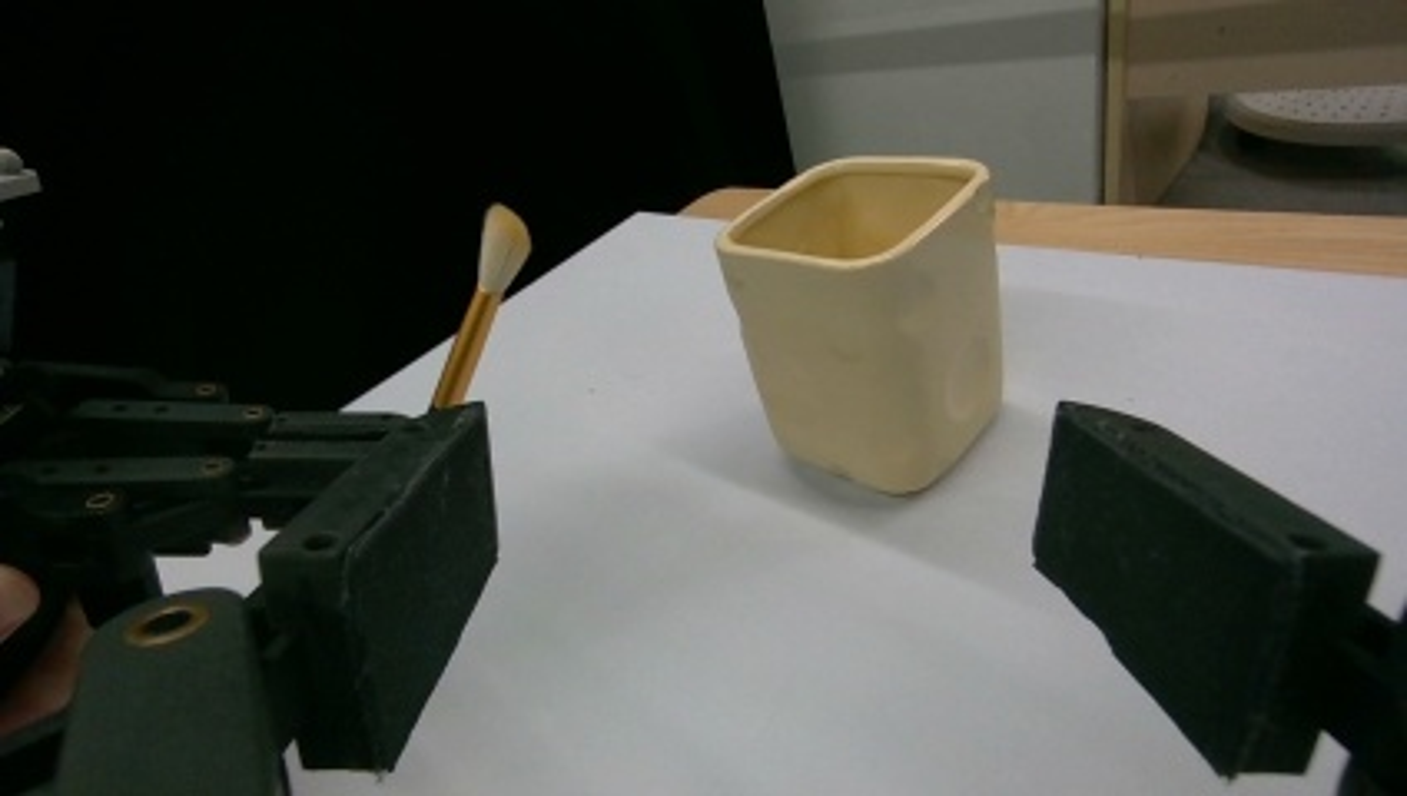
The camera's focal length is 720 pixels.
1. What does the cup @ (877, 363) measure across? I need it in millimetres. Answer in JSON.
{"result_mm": 93}
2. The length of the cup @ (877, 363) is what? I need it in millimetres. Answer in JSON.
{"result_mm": 134}
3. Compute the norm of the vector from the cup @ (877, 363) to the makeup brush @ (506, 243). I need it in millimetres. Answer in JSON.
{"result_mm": 129}
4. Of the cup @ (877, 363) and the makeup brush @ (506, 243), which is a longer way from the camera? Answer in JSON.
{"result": "cup"}
